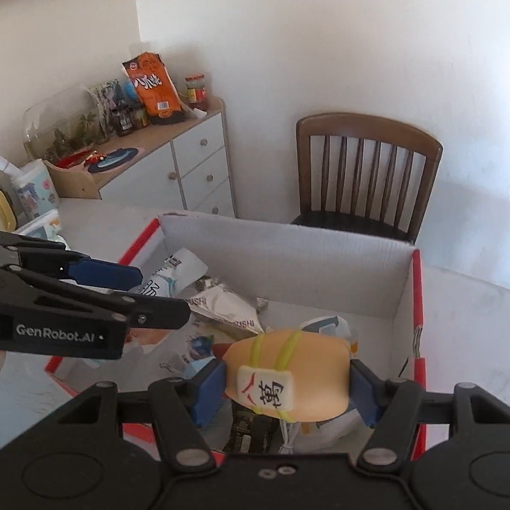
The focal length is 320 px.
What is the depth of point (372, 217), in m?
1.063
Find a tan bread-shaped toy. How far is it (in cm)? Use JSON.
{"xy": [286, 374], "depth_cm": 12.9}
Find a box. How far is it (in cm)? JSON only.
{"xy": [310, 272], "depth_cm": 33.4}
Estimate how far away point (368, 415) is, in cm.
10.0
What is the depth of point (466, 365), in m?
0.310
